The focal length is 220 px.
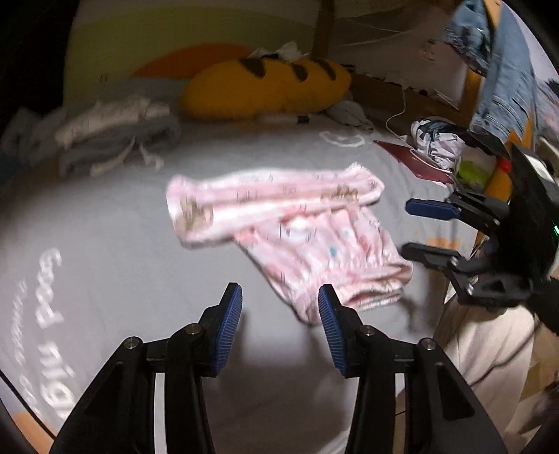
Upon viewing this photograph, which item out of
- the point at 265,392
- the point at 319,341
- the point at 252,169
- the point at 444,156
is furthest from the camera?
the point at 444,156

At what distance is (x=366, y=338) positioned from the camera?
67 mm

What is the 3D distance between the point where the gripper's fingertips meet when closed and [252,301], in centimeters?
4.9

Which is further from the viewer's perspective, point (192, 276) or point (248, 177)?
point (248, 177)

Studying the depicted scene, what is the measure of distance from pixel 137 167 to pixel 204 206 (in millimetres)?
234

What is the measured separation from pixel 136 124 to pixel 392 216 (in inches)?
19.88

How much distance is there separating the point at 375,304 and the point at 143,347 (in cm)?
19.7

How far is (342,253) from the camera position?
197 mm

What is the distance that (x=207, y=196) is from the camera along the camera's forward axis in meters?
0.208

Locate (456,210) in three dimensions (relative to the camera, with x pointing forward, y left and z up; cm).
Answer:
(15.0, -16.8, 2.1)

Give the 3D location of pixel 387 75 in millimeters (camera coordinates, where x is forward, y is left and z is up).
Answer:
(770, -558, 800)

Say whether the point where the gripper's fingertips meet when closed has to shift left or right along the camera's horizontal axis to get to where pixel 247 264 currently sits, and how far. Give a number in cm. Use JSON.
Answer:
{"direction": "left", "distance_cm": 2.8}

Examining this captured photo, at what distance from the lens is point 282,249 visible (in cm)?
20.1

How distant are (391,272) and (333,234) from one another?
7.4 centimetres

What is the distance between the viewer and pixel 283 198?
0.237m

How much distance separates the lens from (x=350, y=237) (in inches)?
8.46

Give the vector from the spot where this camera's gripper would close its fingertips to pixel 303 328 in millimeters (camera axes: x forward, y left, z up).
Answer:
(33, -21, -44)

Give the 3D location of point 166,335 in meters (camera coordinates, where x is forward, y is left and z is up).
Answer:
(0.128, 0.081, -0.075)

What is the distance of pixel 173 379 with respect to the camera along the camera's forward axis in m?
0.048

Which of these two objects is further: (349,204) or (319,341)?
(349,204)

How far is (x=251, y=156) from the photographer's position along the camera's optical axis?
37.3 centimetres

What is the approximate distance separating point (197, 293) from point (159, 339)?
0.049 metres

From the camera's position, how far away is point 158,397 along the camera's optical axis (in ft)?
0.311

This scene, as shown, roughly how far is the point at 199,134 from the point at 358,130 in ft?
1.689

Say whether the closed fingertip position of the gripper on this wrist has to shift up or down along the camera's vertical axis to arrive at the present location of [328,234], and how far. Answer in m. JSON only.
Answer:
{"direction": "up", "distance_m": 0.033}

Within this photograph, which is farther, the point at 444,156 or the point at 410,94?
the point at 410,94

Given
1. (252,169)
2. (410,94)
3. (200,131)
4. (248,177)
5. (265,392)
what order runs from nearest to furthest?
(265,392), (248,177), (252,169), (200,131), (410,94)
